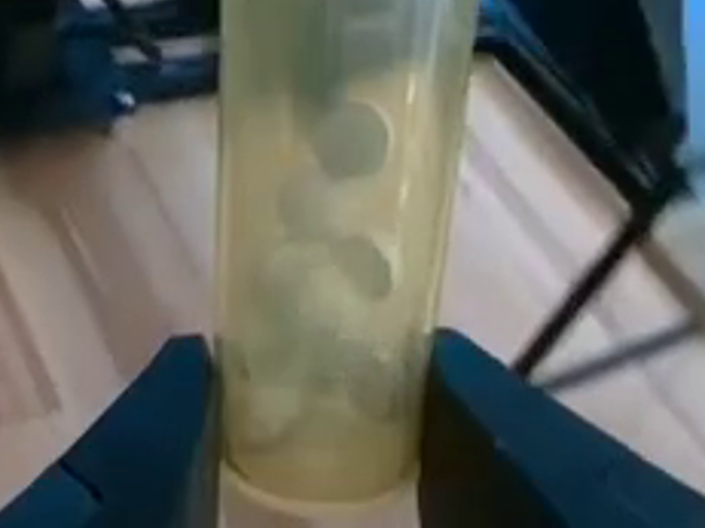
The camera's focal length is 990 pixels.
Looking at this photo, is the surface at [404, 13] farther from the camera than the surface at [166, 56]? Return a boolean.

False

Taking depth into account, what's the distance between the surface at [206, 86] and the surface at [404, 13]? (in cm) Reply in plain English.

Looks like 53.2 centimeters.

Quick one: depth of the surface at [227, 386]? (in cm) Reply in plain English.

Somewhere near 10.0 centimeters.

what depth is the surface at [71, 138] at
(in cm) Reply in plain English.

54.3 centimeters from the camera.

